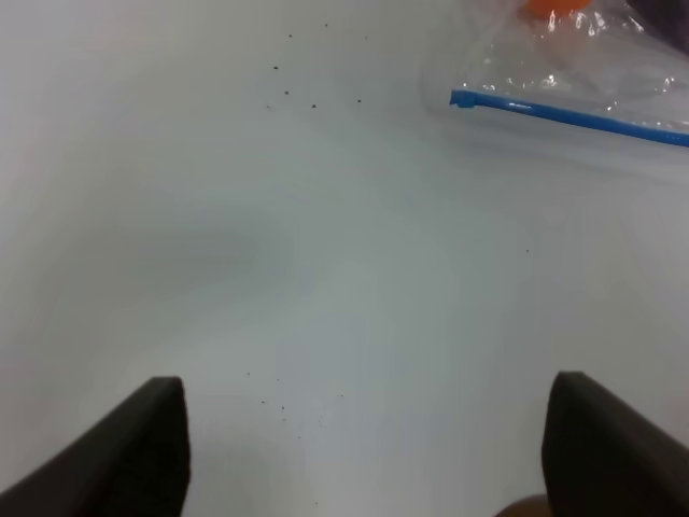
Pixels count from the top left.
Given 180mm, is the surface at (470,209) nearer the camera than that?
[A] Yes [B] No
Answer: [B] No
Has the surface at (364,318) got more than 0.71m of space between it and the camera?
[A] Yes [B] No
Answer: [B] No
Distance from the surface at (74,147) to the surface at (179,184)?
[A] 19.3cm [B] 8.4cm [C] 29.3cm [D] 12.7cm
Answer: [B] 8.4cm
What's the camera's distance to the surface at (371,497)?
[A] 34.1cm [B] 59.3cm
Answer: [A] 34.1cm
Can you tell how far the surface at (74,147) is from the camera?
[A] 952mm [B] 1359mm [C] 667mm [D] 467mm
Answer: [D] 467mm
